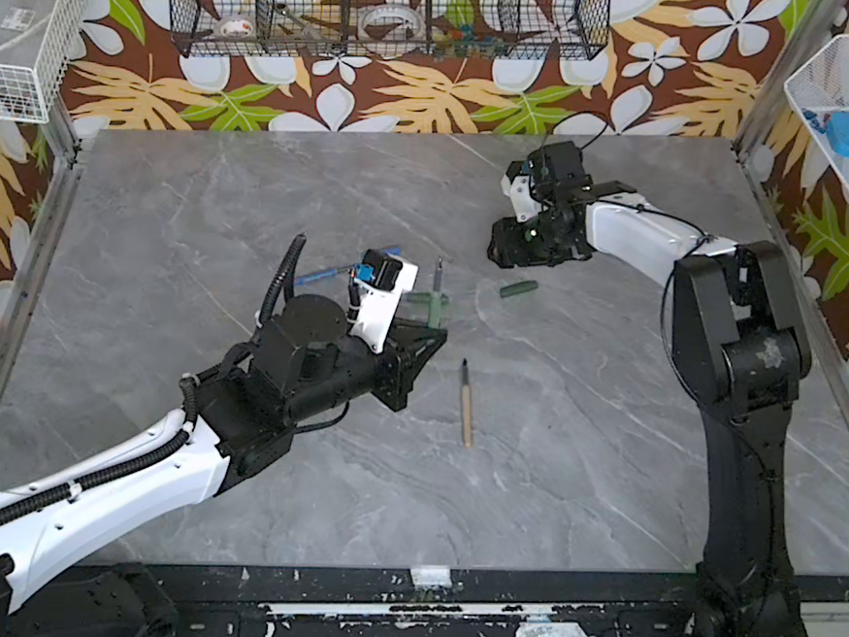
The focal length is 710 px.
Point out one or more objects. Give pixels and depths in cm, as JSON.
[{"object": "black base rail", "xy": [247, 627], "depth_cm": 77.2}]
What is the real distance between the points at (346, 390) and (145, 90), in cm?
73.5
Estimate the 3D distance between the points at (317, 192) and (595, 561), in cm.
65.5
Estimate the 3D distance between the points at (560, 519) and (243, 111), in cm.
79.6
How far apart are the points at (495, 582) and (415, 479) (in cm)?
14.3
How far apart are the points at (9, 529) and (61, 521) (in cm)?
3.1
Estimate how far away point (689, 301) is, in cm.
60.1
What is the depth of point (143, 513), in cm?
51.8
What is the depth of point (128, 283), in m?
1.058
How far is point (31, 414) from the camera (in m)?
0.927
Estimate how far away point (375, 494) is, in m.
0.861
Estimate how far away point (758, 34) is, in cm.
109.2
